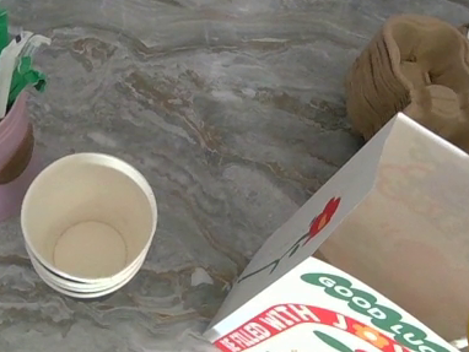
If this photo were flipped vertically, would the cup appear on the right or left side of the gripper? left
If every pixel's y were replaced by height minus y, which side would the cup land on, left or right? left
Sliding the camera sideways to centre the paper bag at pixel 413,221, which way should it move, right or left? right
